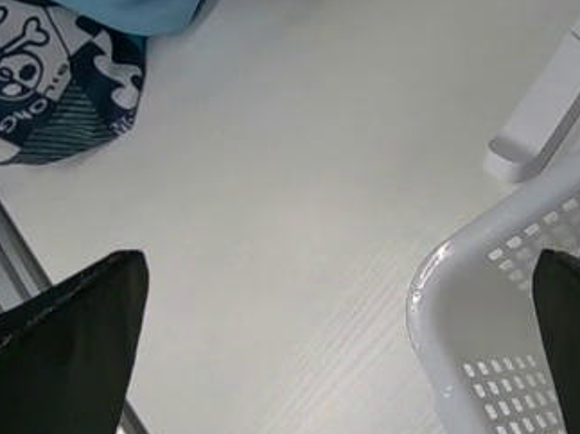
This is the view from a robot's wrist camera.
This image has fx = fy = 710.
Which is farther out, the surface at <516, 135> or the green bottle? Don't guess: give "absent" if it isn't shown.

absent

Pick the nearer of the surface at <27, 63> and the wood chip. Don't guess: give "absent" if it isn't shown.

absent

